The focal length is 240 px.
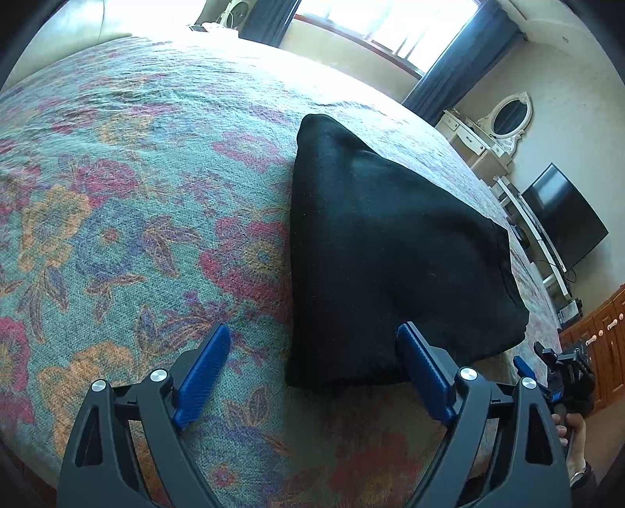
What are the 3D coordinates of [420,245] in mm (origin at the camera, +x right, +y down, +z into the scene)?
(84, -11, 175)

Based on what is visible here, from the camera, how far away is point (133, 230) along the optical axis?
0.378 feet

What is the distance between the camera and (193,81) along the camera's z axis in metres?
0.28

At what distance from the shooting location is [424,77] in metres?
2.08

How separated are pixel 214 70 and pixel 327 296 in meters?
0.52

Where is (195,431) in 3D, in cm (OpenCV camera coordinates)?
(-5.2, 7.6, 7.5)

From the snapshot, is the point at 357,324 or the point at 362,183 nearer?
the point at 357,324

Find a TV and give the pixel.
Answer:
(561, 219)

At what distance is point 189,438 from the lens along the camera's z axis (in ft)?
0.23

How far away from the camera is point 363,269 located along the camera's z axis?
0.14 meters

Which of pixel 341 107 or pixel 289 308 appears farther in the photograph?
pixel 341 107

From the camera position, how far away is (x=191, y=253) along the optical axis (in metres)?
0.13

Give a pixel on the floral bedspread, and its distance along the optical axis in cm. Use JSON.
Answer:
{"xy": [116, 219], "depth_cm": 11.3}

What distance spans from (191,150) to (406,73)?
3.31 meters

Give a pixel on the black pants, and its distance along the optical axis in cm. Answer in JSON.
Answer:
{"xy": [382, 249], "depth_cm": 15.5}

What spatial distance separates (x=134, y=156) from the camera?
14.6 centimetres

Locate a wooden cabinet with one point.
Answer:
(605, 335)

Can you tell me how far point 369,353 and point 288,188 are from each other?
150mm

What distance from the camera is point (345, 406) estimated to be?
11.5 cm

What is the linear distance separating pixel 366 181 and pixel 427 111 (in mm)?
3195

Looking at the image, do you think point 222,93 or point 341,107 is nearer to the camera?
point 222,93
